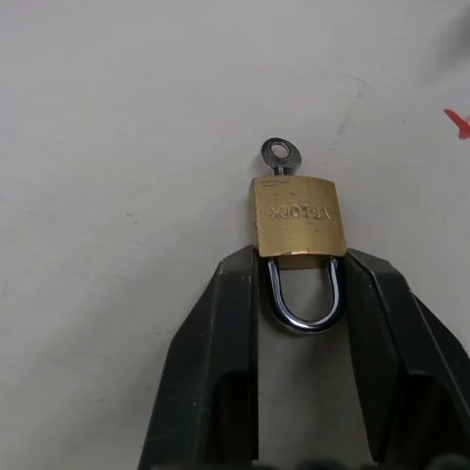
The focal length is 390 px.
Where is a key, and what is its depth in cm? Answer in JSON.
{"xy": [278, 156], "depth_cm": 11.0}
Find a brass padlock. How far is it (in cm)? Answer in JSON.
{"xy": [298, 217], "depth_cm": 9.3}
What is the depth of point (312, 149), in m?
0.115
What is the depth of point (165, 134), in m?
0.111
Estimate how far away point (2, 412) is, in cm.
7.8
